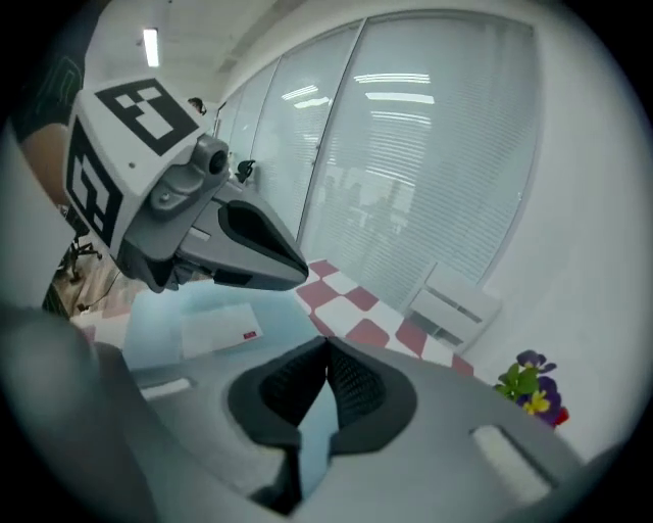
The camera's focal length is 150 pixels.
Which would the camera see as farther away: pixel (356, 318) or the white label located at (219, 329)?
The farther one is pixel (356, 318).
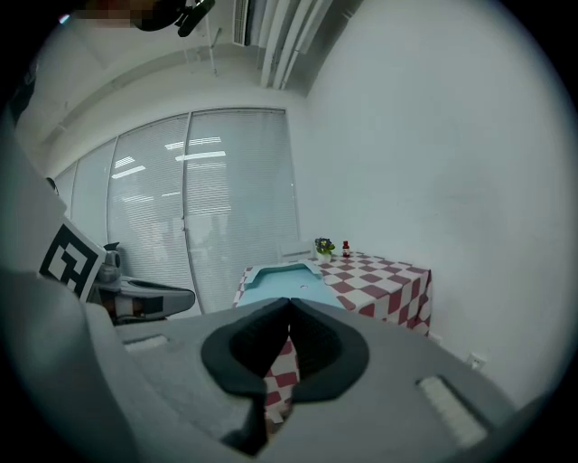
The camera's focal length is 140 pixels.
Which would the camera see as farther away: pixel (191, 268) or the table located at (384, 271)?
The farther one is pixel (191, 268).
